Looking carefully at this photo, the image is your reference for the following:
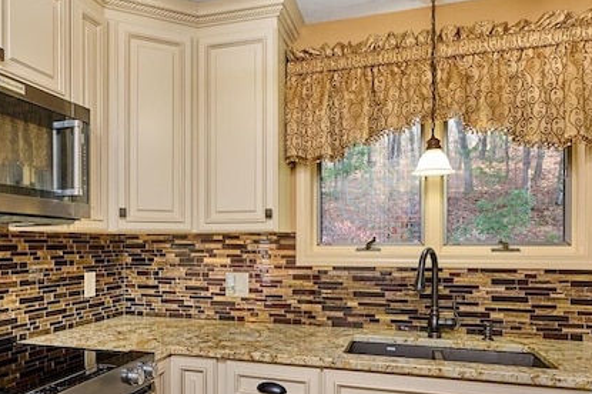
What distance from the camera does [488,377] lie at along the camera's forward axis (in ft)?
5.23

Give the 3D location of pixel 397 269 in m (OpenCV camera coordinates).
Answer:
(0.46, 0.34, 2.30)

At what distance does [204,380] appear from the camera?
184cm

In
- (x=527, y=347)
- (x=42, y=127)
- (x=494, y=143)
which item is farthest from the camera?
(x=494, y=143)

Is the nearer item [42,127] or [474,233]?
[42,127]

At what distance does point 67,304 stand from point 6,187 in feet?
3.17

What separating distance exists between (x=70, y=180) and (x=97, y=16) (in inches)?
32.3

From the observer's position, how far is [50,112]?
1.63 m

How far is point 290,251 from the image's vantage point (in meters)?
2.42

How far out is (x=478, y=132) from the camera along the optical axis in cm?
228

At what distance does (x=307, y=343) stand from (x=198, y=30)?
1493mm

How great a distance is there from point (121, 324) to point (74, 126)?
1.07m

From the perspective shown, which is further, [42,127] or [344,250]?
[344,250]

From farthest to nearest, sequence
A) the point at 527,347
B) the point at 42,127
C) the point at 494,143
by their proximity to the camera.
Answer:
the point at 494,143 → the point at 527,347 → the point at 42,127

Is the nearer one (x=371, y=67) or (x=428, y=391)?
(x=428, y=391)

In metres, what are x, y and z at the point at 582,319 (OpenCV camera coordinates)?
(1.19, 0.51, 2.12)

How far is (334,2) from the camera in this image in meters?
2.35

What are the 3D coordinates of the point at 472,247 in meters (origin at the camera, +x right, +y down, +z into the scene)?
(0.79, 0.23, 2.28)

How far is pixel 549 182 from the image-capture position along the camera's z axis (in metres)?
2.26

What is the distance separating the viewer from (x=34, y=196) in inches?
59.5

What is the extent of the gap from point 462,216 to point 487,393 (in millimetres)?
918

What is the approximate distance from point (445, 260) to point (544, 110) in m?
0.74

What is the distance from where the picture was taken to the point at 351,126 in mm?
2361
